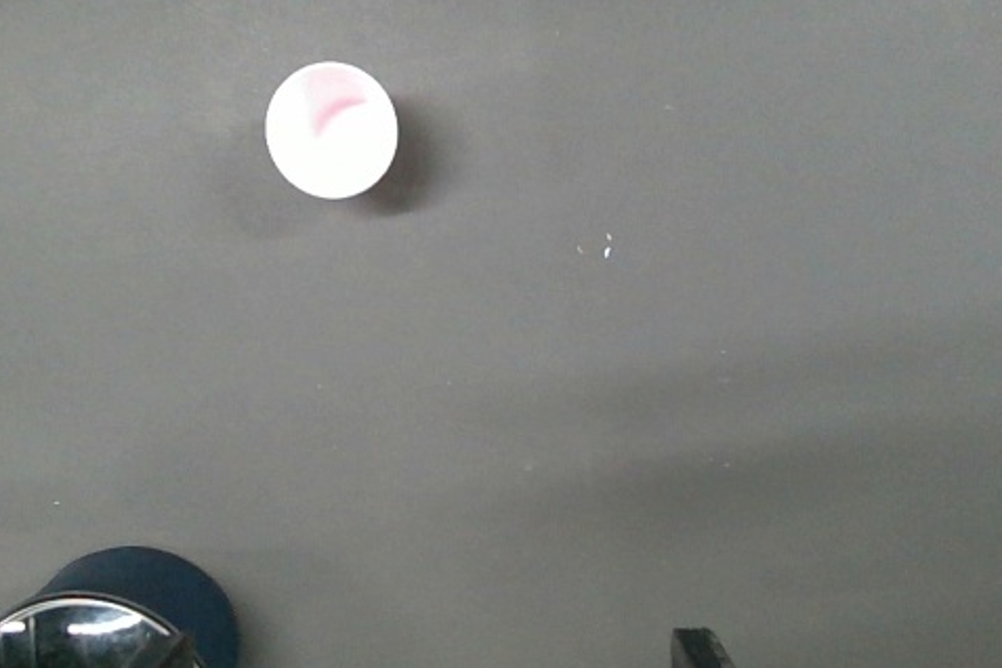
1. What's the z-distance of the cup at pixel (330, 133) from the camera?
about 51.4 centimeters
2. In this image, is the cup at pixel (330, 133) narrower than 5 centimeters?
nope
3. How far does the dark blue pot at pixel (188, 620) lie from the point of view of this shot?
about 58.4 centimeters
